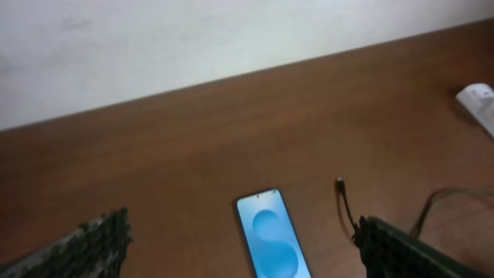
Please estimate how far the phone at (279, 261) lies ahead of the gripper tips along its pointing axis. 0.176 metres along the approach axis.
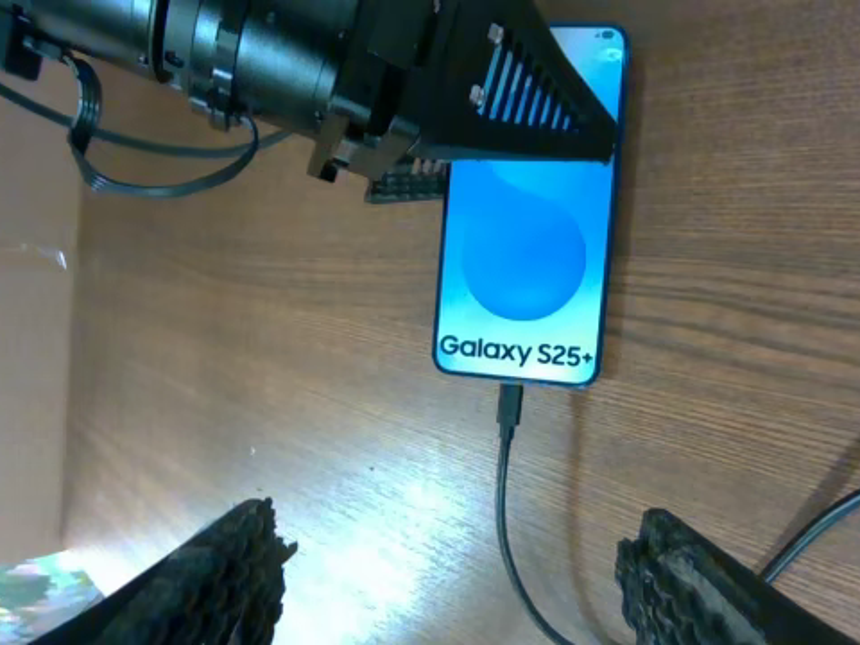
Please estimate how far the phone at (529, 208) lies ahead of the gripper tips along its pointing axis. 0.193 metres along the approach axis.
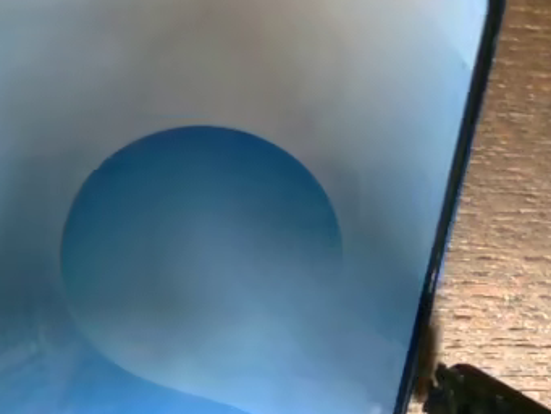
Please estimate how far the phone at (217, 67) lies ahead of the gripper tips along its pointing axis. 0.005 metres along the approach axis.
